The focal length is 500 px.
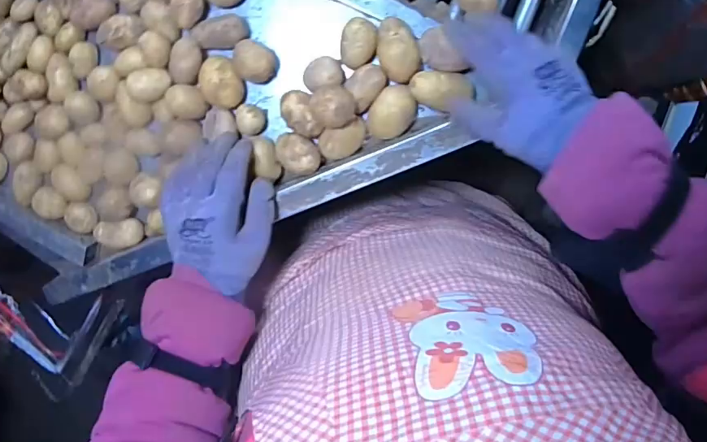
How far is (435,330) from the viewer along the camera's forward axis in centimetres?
27.4

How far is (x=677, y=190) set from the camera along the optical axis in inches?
11.26

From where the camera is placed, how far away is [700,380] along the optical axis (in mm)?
246

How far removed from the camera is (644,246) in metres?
0.297

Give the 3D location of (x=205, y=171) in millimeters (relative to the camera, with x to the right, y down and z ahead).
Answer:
(-126, -42, 413)

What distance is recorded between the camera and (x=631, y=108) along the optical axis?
301 mm

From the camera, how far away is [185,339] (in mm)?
367

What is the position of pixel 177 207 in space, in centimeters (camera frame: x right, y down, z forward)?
(-15.4, -1.1, 42.0)

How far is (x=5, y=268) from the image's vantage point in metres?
0.641

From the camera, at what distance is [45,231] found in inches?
18.44

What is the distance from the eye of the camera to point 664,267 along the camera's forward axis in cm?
29.2

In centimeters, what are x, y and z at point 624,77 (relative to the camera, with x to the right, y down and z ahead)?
(63.6, -32.0, 100.1)
